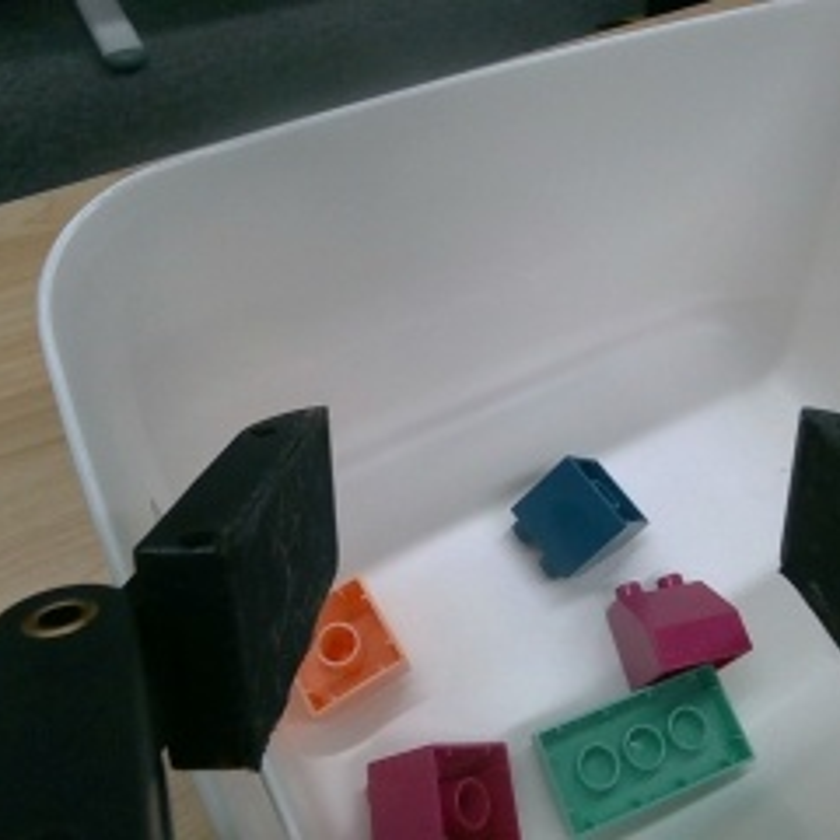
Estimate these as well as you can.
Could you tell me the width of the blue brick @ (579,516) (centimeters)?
3.5
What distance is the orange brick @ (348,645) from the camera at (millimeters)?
231
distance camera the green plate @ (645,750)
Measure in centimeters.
23.5
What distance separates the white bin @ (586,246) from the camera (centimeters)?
26.3
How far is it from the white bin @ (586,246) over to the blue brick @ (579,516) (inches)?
3.7
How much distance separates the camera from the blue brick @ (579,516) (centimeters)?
25.7
